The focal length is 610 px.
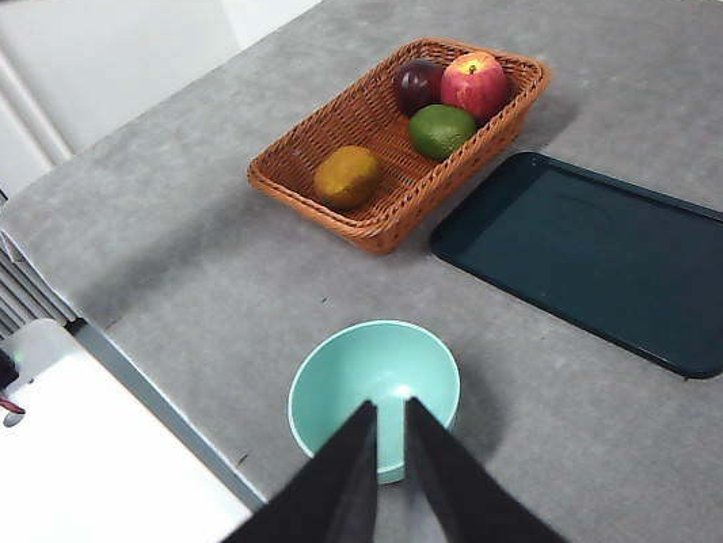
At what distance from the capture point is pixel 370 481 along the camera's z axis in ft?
0.341

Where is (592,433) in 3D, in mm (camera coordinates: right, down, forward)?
(159, 112, 417)

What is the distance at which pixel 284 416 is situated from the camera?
48.6cm

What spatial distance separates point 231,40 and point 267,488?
1.429 meters

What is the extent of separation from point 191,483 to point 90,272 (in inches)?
11.70

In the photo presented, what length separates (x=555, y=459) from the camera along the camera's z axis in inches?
16.19

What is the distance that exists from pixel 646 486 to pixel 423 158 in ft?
1.263

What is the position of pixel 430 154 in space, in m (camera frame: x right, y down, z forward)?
(0.070, -0.119, 0.618)

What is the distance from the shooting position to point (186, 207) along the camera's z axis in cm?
70.3

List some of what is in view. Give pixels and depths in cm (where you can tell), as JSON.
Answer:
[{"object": "desk", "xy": [189, 274], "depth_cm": 62.4}, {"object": "dark tray", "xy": [615, 259], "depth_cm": 50.6}, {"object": "bowl", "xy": [375, 395]}, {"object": "dark purple fruit", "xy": [419, 84], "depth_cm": 64.7}, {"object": "wicker basket", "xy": [350, 139], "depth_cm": 67.9}, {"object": "yellowish fruit", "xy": [347, 178], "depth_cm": 59.4}]

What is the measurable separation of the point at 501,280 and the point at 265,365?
21.4cm

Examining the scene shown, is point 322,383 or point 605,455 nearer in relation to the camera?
point 605,455

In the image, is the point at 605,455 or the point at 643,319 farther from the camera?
the point at 643,319

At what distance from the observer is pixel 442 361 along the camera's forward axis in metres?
0.437

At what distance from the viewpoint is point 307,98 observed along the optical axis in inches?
31.65

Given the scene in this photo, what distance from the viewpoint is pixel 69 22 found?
1366mm

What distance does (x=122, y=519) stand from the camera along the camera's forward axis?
460mm
